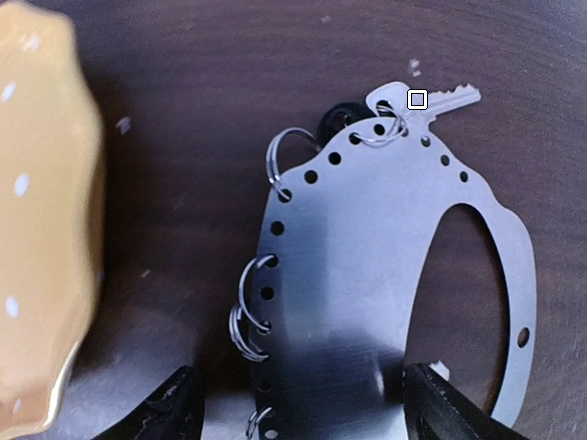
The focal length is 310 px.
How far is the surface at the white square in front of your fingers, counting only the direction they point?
5 centimetres
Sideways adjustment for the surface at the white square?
4 centimetres to the right
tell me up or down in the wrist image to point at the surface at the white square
up
